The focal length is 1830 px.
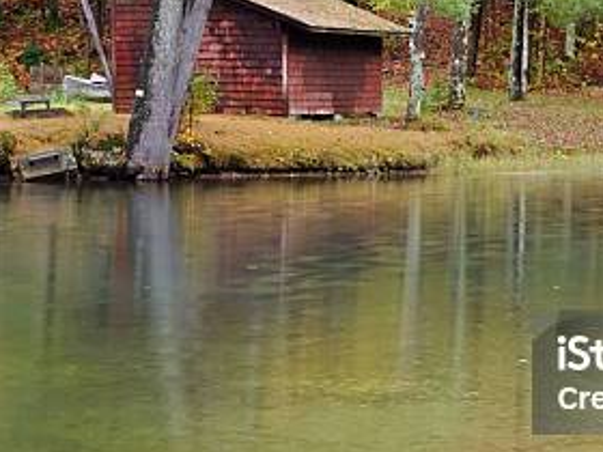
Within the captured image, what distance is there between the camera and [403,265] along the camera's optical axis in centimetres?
2067

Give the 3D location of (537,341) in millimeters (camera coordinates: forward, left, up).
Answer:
(15383, -1997, -977)

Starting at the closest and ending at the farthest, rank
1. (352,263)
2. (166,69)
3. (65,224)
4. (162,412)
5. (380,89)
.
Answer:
(162,412), (352,263), (65,224), (166,69), (380,89)

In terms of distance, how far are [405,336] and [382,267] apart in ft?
16.1

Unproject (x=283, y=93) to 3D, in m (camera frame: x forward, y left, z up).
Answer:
(41.79, 0.42, 3.03)

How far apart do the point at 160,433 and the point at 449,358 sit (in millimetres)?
3534

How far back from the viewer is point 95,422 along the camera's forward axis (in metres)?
11.9

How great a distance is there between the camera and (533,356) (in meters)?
14.7

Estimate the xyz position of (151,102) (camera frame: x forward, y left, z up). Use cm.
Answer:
(3250, 264, 219)

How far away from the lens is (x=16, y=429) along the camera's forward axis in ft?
38.4

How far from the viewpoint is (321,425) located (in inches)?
463

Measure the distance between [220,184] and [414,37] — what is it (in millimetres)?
10731

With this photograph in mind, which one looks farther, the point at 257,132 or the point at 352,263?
the point at 257,132

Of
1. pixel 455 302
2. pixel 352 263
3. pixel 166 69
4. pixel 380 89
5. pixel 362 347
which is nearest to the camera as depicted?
pixel 362 347

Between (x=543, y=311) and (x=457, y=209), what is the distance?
1097 cm

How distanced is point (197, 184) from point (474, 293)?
14.8m

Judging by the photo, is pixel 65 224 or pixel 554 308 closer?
pixel 554 308

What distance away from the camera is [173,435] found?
11.5 meters

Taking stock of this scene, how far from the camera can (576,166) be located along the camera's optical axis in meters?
37.3

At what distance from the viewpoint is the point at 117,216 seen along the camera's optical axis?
26.6 metres

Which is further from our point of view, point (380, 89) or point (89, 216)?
point (380, 89)

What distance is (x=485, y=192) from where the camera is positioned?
102 ft

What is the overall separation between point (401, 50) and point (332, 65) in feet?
52.8
